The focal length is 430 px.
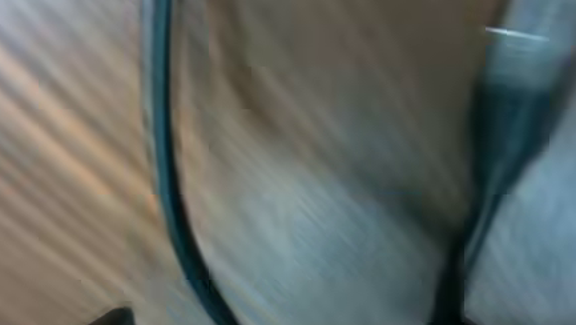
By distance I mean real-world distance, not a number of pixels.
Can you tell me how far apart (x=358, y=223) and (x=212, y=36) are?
0.146 feet

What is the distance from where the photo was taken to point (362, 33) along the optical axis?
6.1 centimetres

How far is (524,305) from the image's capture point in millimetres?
93

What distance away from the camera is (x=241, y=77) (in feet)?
0.226

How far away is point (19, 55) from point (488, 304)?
0.105 metres

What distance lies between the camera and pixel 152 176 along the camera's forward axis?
0.086 meters

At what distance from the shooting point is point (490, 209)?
0.253 ft

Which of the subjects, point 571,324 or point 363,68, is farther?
point 571,324

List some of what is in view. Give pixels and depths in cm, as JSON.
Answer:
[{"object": "plug", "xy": [530, 24], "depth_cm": 5.6}]

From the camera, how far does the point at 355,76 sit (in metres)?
0.065

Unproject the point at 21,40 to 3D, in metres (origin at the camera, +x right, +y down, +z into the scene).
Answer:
(-0.043, -0.020, 0.071)

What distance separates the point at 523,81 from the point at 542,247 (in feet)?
0.121

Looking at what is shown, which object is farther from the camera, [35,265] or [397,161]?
[35,265]

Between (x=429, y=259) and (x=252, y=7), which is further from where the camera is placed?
(x=429, y=259)

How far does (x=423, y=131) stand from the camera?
69mm

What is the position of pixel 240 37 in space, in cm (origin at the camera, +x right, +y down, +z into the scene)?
(-0.7, -1.8, 6.4)

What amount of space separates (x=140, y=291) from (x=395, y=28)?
0.095 meters

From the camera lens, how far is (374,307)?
10.2 centimetres
